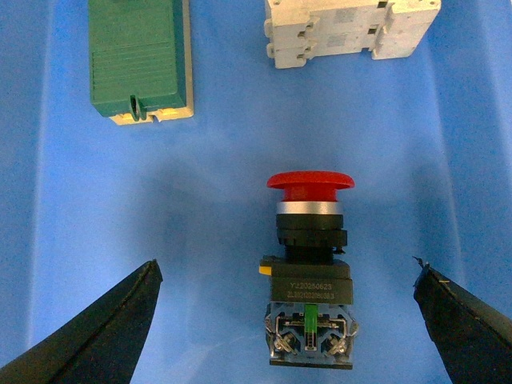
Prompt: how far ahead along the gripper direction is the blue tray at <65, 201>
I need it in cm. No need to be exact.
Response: 7 centimeters

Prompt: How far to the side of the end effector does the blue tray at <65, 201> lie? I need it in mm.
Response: 114 millimeters to the left

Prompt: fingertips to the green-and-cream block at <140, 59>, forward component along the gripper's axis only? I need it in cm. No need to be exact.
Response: 9 centimeters

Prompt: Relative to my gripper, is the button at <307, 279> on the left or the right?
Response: right

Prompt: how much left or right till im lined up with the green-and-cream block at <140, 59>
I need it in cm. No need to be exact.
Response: 6 centimeters to the left

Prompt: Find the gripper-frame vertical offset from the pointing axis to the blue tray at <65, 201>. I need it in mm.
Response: 20 millimeters down

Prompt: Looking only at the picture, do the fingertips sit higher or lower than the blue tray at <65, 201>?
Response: lower

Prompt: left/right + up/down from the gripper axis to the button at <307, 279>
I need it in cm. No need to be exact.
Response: 1 centimeter to the right, then 2 centimeters down

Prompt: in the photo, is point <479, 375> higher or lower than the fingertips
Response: lower

